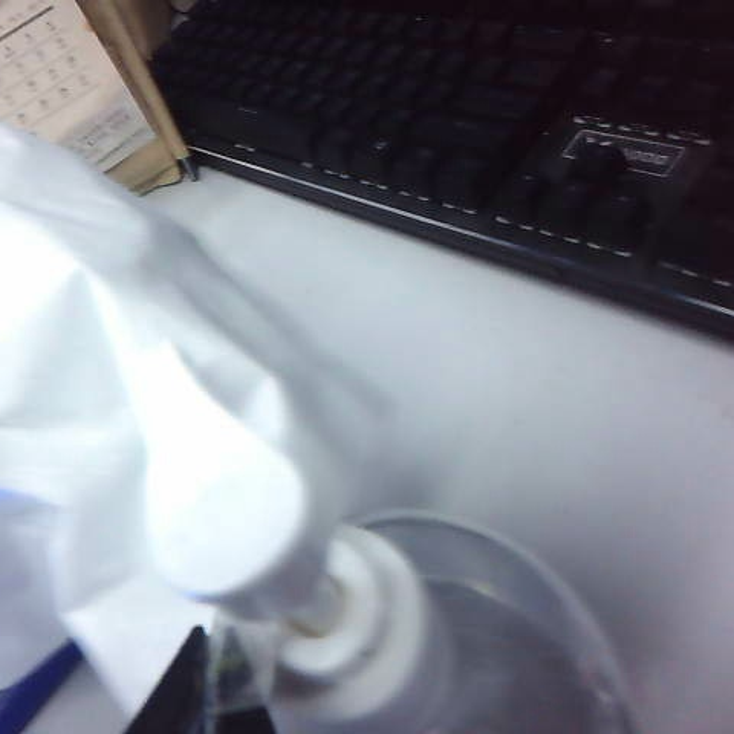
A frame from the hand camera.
viewer distance to the keyboard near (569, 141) = 0.280 metres
left or right from the jaws to the keyboard = right
